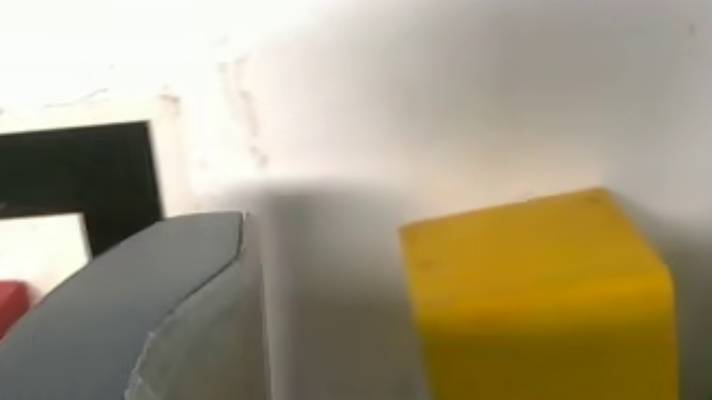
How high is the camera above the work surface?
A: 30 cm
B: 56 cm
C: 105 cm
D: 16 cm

D

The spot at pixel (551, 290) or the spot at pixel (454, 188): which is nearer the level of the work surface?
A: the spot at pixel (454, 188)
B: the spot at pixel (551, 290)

A

